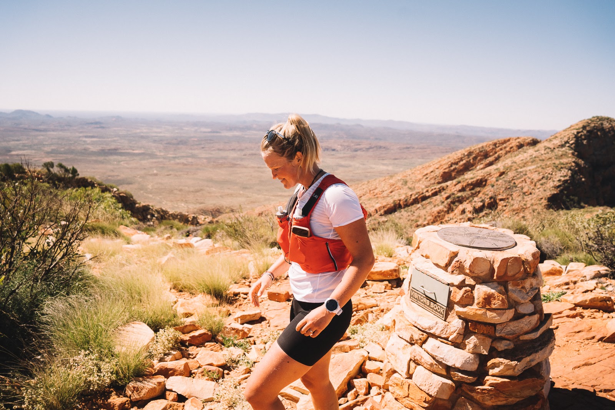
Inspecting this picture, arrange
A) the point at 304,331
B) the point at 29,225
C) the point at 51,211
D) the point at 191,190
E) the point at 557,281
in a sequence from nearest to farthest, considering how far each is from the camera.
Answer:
the point at 304,331
the point at 29,225
the point at 557,281
the point at 51,211
the point at 191,190

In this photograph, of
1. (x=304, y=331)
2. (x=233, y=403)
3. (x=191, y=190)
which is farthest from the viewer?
(x=191, y=190)

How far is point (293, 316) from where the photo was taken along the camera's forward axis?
2.17 meters

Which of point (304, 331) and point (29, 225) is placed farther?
point (29, 225)

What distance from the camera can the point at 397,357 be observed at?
2.88 metres

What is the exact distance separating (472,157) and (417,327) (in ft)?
68.2

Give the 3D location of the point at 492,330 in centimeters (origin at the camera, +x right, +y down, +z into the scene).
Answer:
(131, 89, 254)

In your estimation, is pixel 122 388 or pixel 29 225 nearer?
pixel 122 388

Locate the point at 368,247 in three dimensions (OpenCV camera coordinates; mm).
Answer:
(315, 219, 1842)

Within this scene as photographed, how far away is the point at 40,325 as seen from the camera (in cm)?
350

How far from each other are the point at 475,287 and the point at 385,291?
286 centimetres

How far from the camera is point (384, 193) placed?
21250 mm

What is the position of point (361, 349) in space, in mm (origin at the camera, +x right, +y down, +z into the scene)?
(563, 1504, 3742)

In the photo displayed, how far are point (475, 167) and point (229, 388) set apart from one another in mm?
20317

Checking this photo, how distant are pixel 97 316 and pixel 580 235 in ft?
28.0

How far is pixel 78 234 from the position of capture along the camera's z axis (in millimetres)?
4574

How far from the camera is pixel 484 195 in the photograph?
15.8 meters

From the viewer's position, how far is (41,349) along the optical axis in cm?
338

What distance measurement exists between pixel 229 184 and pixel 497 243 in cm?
5426

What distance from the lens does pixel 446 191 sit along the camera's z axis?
1772cm

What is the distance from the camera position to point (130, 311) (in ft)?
13.4

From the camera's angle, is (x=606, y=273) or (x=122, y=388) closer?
(x=122, y=388)

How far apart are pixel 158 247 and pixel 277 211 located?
6.05m
